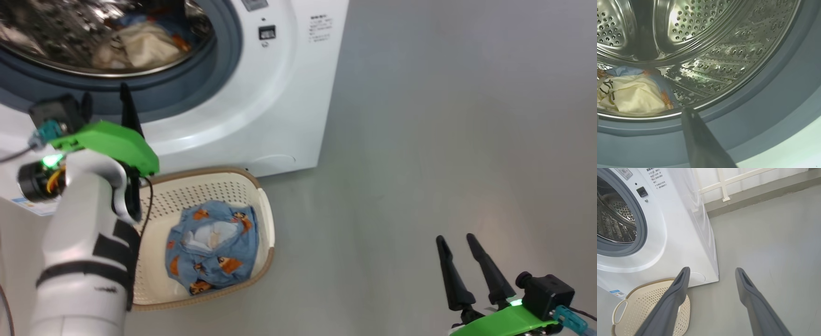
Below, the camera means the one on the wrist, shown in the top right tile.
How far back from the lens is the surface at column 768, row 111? The surface at column 768, row 111 sits about 21cm away.
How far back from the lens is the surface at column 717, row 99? The surface at column 717, row 99 sits about 25cm away.
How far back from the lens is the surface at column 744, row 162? The surface at column 744, row 162 sits about 23cm away.
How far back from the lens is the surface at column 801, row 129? The surface at column 801, row 129 sits about 20cm away.
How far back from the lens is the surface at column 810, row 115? The surface at column 810, row 115 sits about 19cm away.
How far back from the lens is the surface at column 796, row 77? The surface at column 796, row 77 sits about 19cm away.
